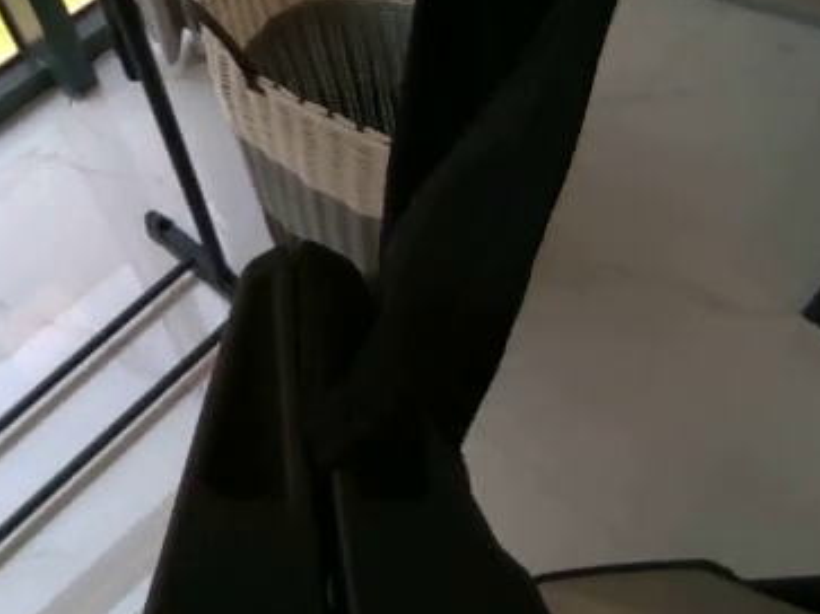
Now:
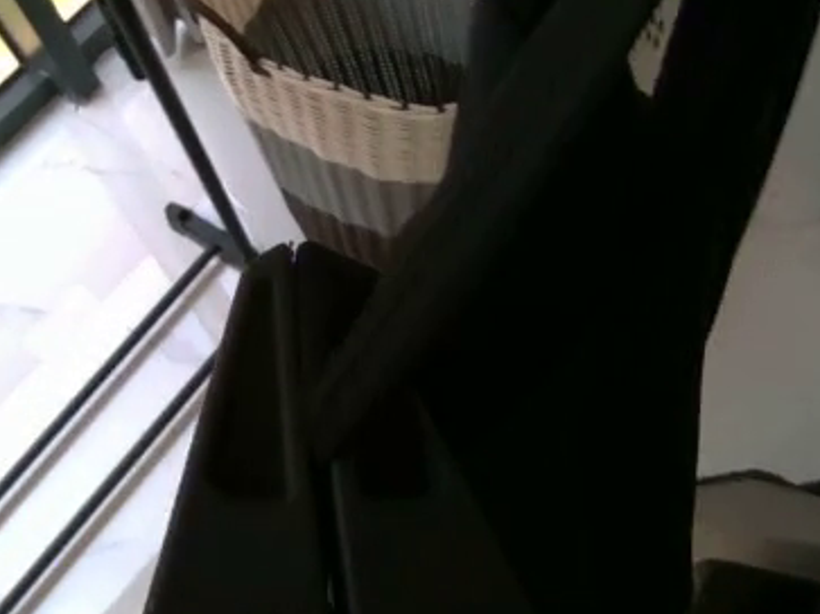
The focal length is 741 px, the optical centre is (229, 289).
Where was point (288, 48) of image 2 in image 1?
[290, 73]
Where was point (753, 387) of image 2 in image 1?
[711, 470]
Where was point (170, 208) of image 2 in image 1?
[150, 216]
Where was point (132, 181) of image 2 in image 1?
[115, 184]
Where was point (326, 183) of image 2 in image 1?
[309, 211]
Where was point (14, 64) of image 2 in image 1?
[13, 50]
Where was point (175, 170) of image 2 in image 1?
[159, 178]
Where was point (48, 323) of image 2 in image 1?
[10, 316]
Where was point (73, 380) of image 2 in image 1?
[27, 377]
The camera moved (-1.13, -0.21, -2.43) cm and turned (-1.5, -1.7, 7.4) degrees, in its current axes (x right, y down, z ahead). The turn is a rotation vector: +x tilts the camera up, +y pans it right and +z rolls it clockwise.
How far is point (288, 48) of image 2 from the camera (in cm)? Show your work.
Match in image 1: (290, 73)
Lens distortion: small
Corrected for the turn = (290, 73) rotated by (1.5, 1.7, -7.4) degrees = (283, 44)
Disparity in x = 283 - 288 = -5 px, too small to triangulate
Depth by eye ≈ 113.3 cm
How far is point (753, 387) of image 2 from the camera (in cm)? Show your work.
Match in image 1: (711, 470)
Lens distortion: small
Corrected for the turn = (711, 470) rotated by (1.5, 1.7, -7.4) degrees = (759, 387)
Disparity in x = 759 - 753 = 6 px, too small to triangulate
Depth by eye ≈ 88.6 cm
